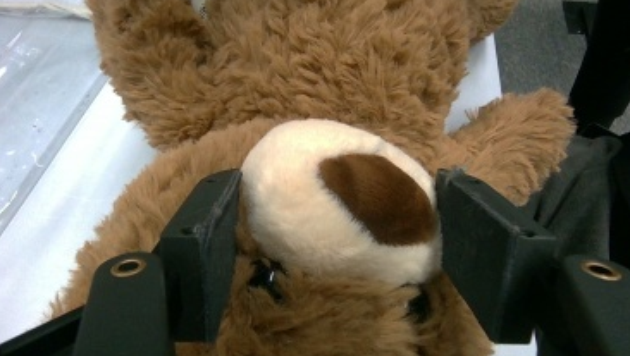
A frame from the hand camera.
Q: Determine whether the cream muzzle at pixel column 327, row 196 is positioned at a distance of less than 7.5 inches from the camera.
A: yes
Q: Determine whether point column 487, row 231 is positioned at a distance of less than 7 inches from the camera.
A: yes
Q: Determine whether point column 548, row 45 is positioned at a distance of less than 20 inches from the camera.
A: no
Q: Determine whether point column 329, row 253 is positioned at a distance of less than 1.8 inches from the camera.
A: no
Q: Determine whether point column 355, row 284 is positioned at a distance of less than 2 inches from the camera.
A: no
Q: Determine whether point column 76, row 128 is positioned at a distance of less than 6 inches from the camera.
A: no
